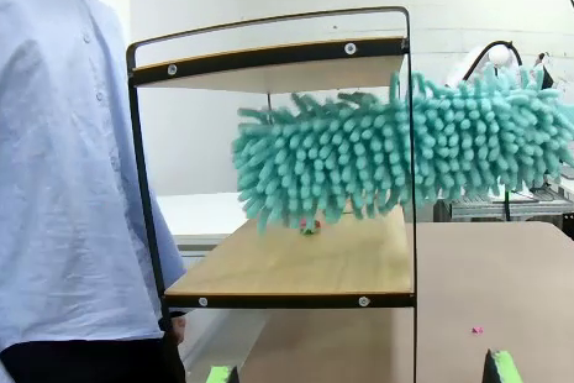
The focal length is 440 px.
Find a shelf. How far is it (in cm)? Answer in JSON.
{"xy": [338, 269], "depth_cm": 37.0}
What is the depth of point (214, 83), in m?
0.333
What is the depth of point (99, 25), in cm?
50.5
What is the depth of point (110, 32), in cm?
54.1
